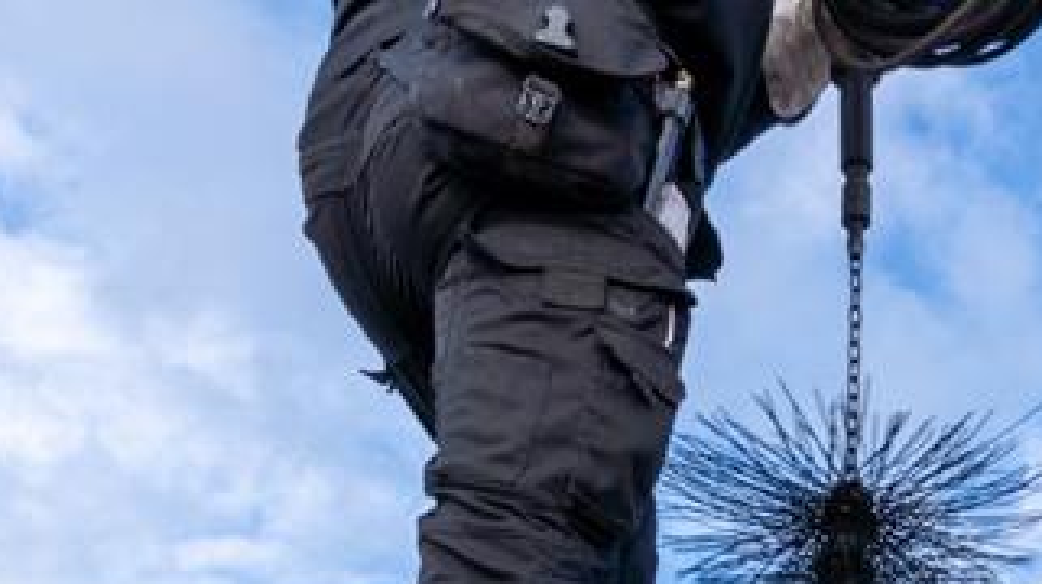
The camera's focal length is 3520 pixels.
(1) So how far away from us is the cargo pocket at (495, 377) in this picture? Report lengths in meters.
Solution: 2.61 m
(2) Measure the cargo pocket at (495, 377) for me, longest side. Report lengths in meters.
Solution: 0.17 m
